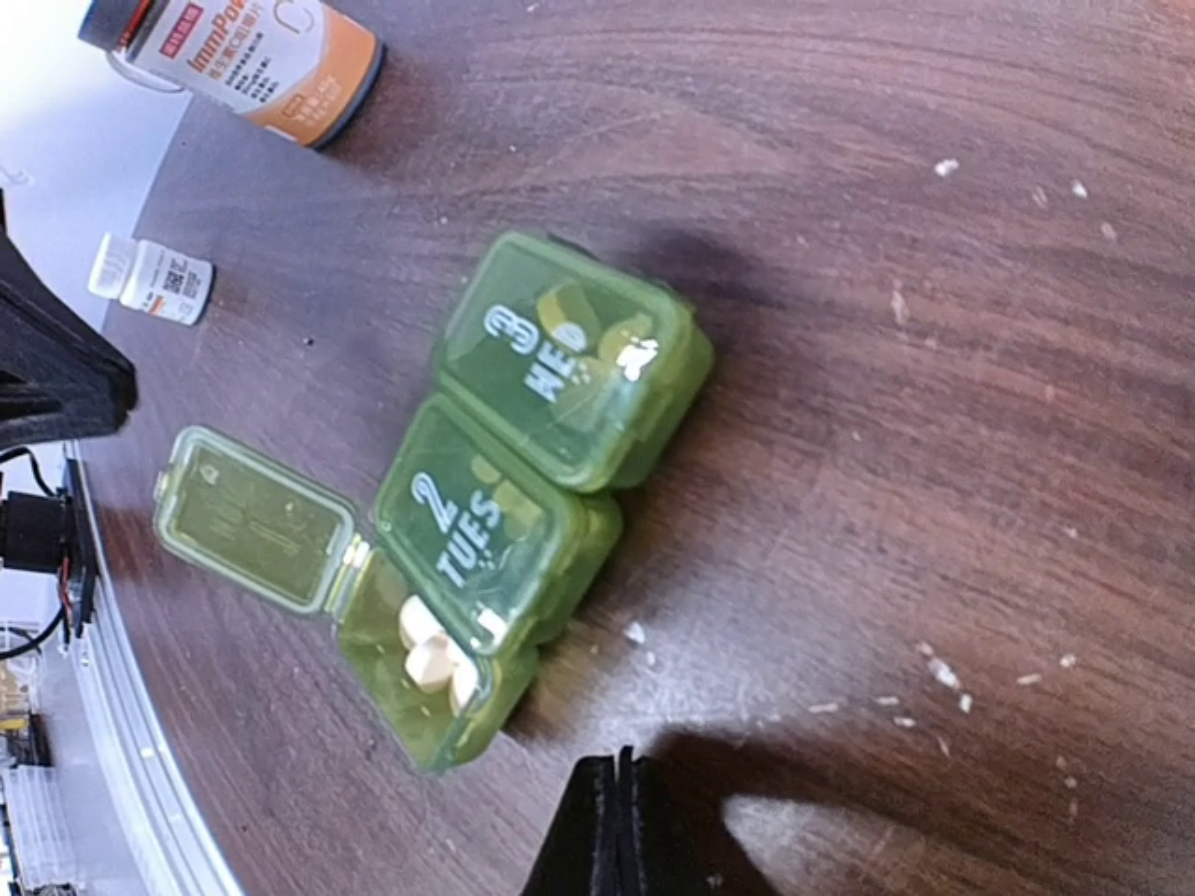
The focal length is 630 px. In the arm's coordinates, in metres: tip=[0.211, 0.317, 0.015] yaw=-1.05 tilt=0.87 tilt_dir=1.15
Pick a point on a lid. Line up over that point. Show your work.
Lid: at (238, 514)
Going straight down, the gripper lands at: (632, 776)
Offset right in the image ≈ -0.062 m
Offset up in the image ≈ 0.044 m
Image right, in the arm's axes = (cos(yaw), sin(yaw)) = (cos(-1.05), sin(-1.05)) = (0.498, -0.867)
Image up, in the arm's axes = (-sin(yaw), cos(yaw)) = (0.867, 0.498)
Move = offset right × image right + offset up × image up = -0.062 × (0.498, -0.867) + 0.044 × (0.867, 0.498) = (0.007, 0.076) m
Target = tip + move = (0.211, 0.317) + (0.007, 0.076) = (0.218, 0.393) m
Distance to move = √(0.007² + 0.076²) = 0.076 m
Already lined up (within 0.02 m)? 0.076 ≥ 0.02, so no
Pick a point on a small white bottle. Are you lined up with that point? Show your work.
Small white bottle: at (142, 275)
Going straight down, the gripper lands at: (632, 776)
Offset right in the image ≈ -0.228 m
Offset up in the image ≈ 0.164 m
Image right, in the arm's axes = (cos(yaw), sin(yaw)) = (cos(-1.05), sin(-1.05)) = (0.498, -0.867)
Image up, in the arm's axes = (-sin(yaw), cos(yaw)) = (0.867, 0.498)
Move = offset right × image right + offset up × image up = -0.228 × (0.498, -0.867) + 0.164 × (0.867, 0.498) = (0.029, 0.279) m
Target = tip + move = (0.211, 0.317) + (0.029, 0.279) = (0.240, 0.596) m
Distance to move = √(0.029² + 0.279²) = 0.281 m
Lined up (within 0.02 m)? 0.281 ≥ 0.02, so no
